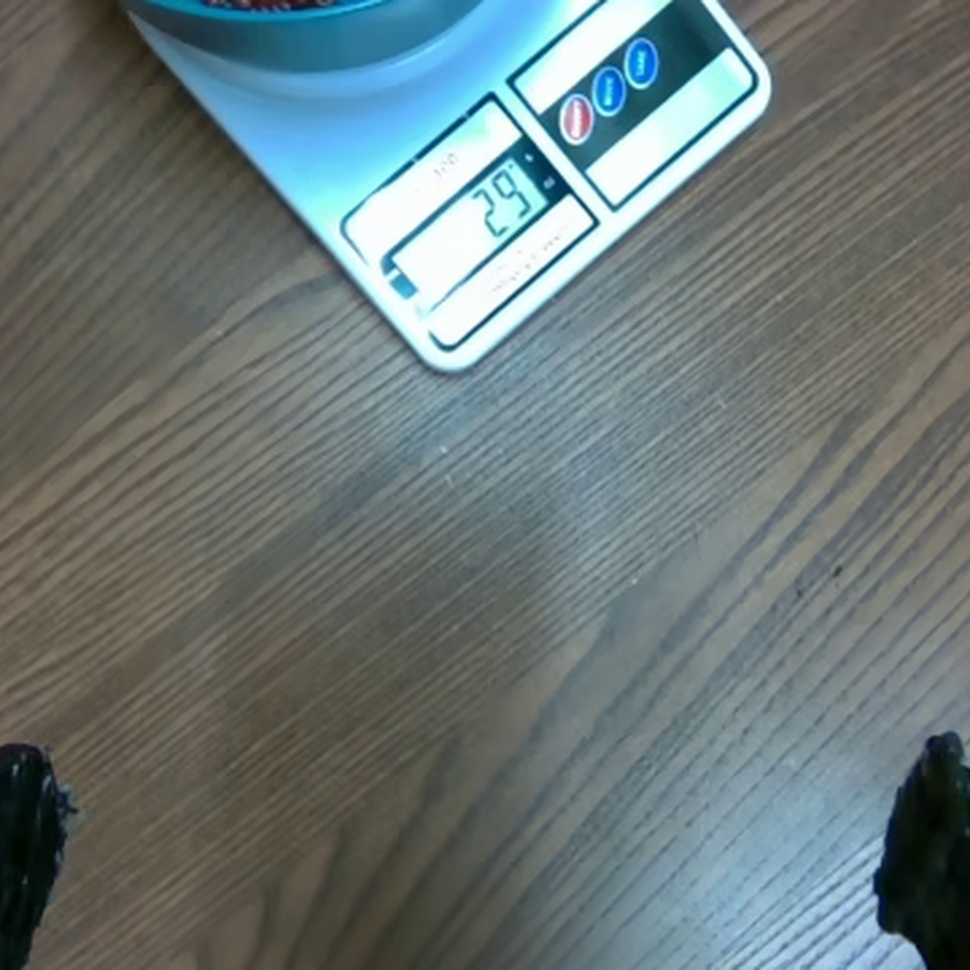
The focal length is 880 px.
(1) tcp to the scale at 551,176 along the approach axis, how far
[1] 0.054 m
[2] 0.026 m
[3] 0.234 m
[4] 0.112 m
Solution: 3
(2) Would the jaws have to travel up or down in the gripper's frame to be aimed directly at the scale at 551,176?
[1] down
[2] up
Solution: 2
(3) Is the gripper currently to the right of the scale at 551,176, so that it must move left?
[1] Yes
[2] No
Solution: 2
